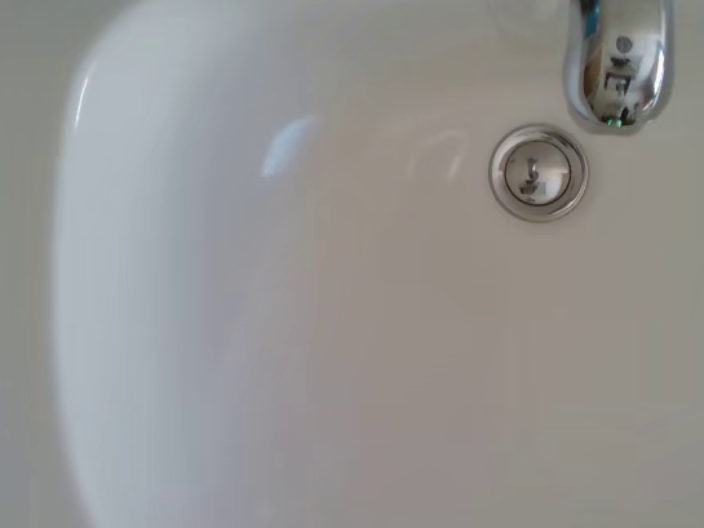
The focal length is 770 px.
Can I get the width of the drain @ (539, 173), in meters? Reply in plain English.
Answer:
The estimated width of the drain @ (539, 173) is 0.05 meters.
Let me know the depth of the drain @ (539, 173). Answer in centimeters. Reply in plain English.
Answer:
The depth of the drain @ (539, 173) is 43 centimeters.
